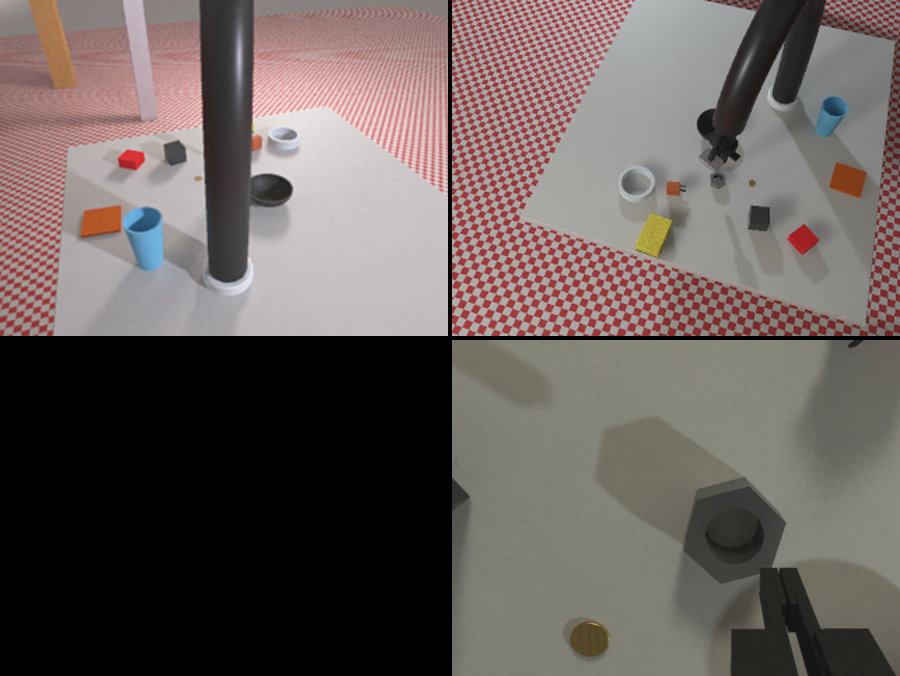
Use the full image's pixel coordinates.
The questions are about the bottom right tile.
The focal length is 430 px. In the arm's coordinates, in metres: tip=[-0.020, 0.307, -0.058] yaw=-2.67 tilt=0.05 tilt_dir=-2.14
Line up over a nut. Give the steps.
Nut: at (742, 554)
Spot straight below the gripper: (766, 552)
Offset right in the picture ≈ -0.009 m
Offset up in the picture ≈ -0.004 m
Picture right, in the arm's axes = (cos(yaw), sin(yaw)) = (cos(-2.67), sin(-2.67)) = (-0.891, -0.454)
Picture up, in the arm's axes = (-sin(yaw), cos(yaw)) = (0.454, -0.891)
Move = offset right × picture right + offset up × picture up = -0.009 × (-0.891, -0.454) + (-0.004) × (0.454, -0.891) = (0.006, 0.008) m
New position = tip + move = (-0.020, 0.307) + (0.006, 0.008) = (-0.014, 0.315) m
Length of the move = √(0.006² + 0.008²) = 0.010 m
Lined up already (within 0.02 m)? 0.010 < 0.02, so yes
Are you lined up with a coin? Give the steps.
Coin: at (589, 639)
Spot straight below the gripper: (766, 552)
Offset right in the picture ≈ -0.081 m
Offset up in the picture ≈ -0.049 m
Picture right, in the arm's axes = (cos(yaw), sin(yaw)) = (cos(-2.67), sin(-2.67)) = (-0.891, -0.454)
Picture up, in the arm's axes = (-sin(yaw), cos(yaw)) = (0.454, -0.891)
Move = offset right × picture right + offset up × picture up = -0.081 × (-0.891, -0.454) + (-0.049) × (0.454, -0.891) = (0.050, 0.080) m
New position = tip + move = (-0.020, 0.307) + (0.050, 0.080) = (0.030, 0.387) m
Length of the move = √(0.050² + 0.080²) = 0.094 m
Lined up (within 0.02 m)? 0.094 ≥ 0.02, so no
